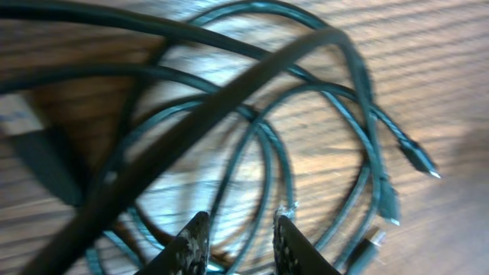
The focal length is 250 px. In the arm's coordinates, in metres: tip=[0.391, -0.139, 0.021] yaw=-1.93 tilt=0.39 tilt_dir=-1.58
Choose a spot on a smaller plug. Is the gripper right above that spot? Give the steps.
Smaller plug: pixel (415, 153)
Spot straight below the gripper: (221, 189)
Offset right in the image: about 0.129 m
Offset up in the image: about 0.005 m
Image right, in the arm's axes = (cos(yaw), sin(yaw)) = (cos(-1.93), sin(-1.93)) = (-0.352, -0.936)
Image up, in the arm's axes = (-sin(yaw), cos(yaw)) = (0.936, -0.352)
Move = offset right * image right + offset up * image up = 0.129 * (-0.352, -0.936) + 0.005 * (0.936, -0.352) = (-0.041, -0.123) m
New position = tip + move = (0.391, -0.139) + (-0.041, -0.123) = (0.350, -0.262) m
Distance to move = sqrt((-0.041)^2 + (-0.123)^2) = 0.130 m
Lined up (within 0.02 m)? 0.130 >= 0.02, so no
